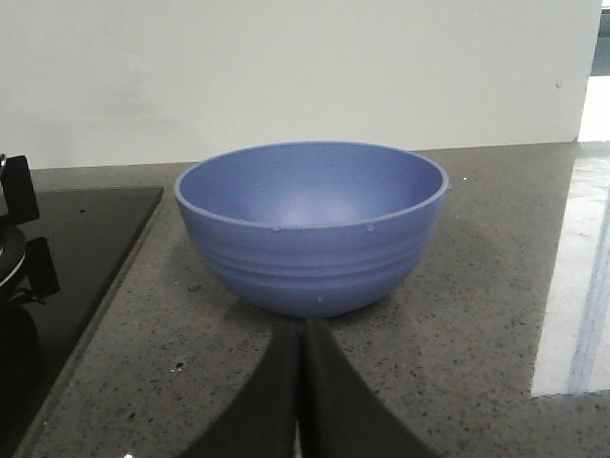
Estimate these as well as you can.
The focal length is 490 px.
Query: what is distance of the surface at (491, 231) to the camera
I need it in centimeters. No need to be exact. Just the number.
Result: 38
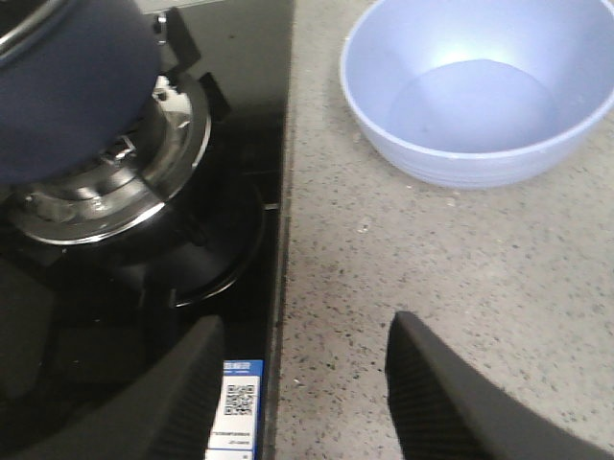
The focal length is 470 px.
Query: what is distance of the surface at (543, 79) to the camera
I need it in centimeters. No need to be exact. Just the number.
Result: 30
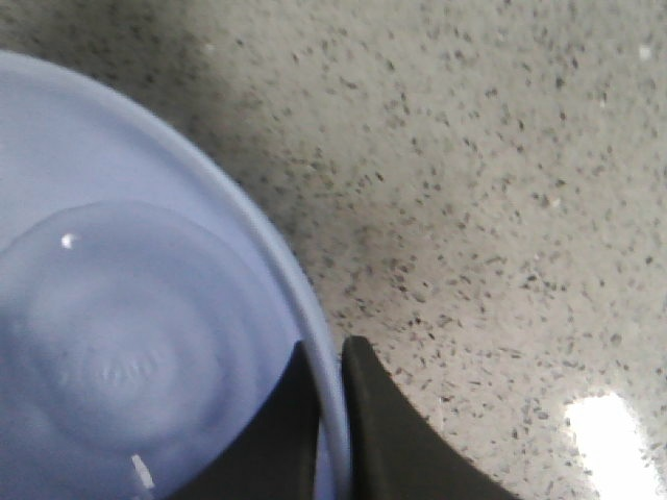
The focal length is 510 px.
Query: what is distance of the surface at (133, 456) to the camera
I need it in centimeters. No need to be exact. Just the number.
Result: 16
